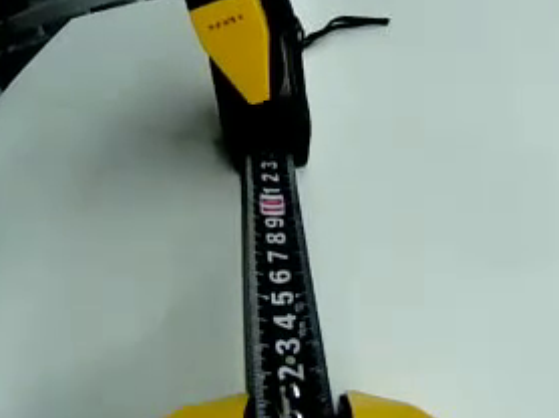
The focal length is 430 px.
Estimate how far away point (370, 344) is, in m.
0.146
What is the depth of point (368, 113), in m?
0.263
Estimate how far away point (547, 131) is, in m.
0.244
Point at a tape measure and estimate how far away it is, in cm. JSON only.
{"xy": [292, 400], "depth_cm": 11.2}
